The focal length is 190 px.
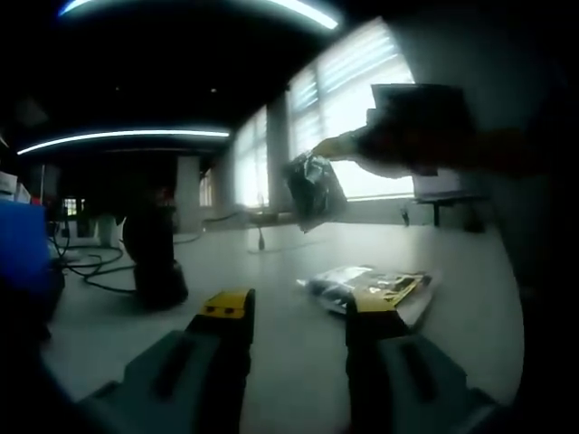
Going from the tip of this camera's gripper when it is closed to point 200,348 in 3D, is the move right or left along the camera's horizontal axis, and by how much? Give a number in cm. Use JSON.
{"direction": "left", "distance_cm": 3.5}

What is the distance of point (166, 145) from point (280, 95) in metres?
2.330

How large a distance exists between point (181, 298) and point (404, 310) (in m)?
0.332

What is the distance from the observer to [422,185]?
3.301ft

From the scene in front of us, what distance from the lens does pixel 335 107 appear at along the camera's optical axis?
5.971ft

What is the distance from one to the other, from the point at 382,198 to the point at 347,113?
3.092 feet

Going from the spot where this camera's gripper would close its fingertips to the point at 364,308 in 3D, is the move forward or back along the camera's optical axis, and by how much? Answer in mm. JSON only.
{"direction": "back", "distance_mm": 41}

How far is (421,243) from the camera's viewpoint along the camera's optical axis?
0.495 metres

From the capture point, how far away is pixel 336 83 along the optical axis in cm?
171.5

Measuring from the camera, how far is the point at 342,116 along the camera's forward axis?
1.761 meters

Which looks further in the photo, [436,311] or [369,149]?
[369,149]

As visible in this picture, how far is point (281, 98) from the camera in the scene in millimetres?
2614

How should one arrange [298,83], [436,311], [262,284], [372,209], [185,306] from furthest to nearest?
[298,83] → [372,209] → [262,284] → [185,306] → [436,311]

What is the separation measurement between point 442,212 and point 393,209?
434mm

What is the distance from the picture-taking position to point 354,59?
142.7 cm

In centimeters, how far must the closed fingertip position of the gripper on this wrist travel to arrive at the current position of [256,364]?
9.0

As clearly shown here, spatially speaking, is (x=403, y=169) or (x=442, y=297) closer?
(x=442, y=297)

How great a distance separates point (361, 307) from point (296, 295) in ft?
0.772

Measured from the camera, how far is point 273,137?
296.0 cm

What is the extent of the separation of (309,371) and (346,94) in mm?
2152

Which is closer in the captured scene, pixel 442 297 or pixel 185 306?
pixel 442 297

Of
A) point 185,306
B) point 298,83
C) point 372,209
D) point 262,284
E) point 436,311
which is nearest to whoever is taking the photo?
point 436,311

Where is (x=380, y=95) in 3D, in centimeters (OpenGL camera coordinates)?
(51.2, 73.7, -90.2)

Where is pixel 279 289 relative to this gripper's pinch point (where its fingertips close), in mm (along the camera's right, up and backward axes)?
(-28, -84, -209)

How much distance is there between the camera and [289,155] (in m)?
2.658

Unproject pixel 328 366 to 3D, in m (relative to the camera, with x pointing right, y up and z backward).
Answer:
(0.028, -0.126, -0.123)

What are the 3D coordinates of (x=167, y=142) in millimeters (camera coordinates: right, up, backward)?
(-2429, 1416, -2826)
